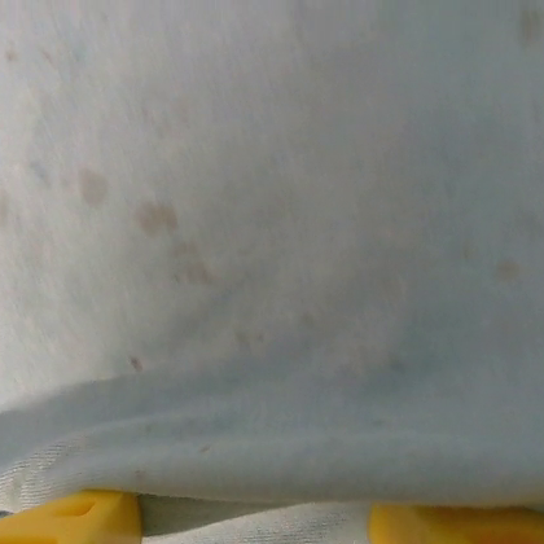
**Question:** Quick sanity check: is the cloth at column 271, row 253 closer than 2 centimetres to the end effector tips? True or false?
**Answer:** false

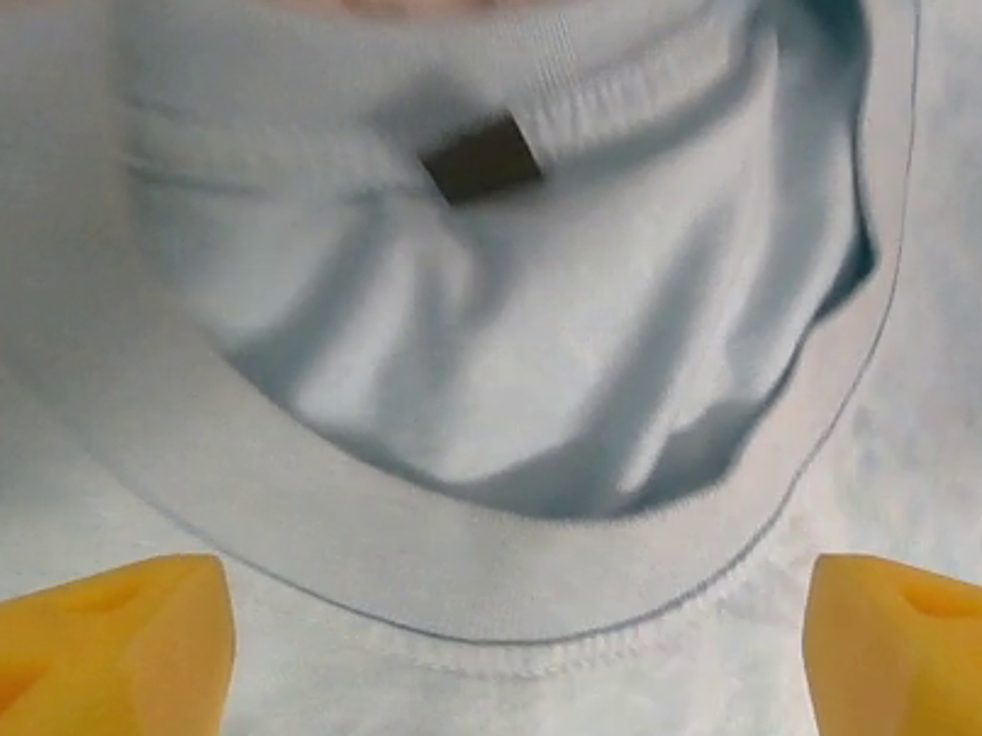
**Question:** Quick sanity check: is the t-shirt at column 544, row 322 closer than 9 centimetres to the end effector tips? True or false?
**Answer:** true

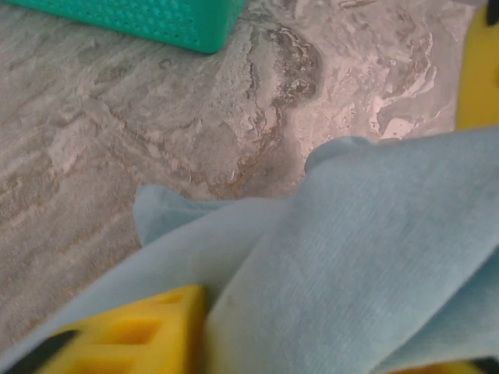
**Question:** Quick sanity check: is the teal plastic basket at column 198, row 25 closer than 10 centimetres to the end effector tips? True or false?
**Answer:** false

